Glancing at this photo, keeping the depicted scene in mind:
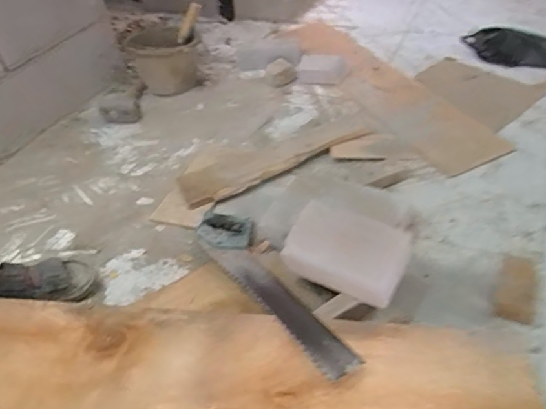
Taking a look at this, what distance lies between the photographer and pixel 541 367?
29.00 inches

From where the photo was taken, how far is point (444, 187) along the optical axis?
108.9cm

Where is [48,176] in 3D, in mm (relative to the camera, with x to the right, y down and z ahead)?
(-590, -74, 1319)

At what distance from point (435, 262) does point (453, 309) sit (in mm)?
116

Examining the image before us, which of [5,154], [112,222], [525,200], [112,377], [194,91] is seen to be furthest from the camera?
[194,91]

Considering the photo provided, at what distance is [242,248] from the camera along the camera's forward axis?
976mm

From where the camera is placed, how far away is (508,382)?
702 millimetres

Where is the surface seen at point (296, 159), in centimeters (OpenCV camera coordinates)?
(6.1, -11.3, 121.5)

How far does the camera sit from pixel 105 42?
1.596m

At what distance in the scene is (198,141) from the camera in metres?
1.342

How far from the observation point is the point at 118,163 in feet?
4.314

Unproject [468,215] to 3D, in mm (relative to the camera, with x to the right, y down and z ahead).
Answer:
(422, 24, 1022)

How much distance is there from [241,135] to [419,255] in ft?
2.108

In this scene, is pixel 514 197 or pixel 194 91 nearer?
pixel 514 197

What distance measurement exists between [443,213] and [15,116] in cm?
113.7

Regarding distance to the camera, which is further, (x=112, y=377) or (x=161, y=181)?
(x=161, y=181)

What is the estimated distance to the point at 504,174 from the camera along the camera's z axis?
3.607 ft

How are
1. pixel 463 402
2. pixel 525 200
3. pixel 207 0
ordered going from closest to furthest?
1. pixel 463 402
2. pixel 525 200
3. pixel 207 0

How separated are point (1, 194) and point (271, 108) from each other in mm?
750

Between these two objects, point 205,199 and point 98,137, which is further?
point 98,137

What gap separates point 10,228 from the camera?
3.827 feet

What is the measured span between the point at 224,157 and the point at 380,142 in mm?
404

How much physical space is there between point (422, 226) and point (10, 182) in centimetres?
103.7
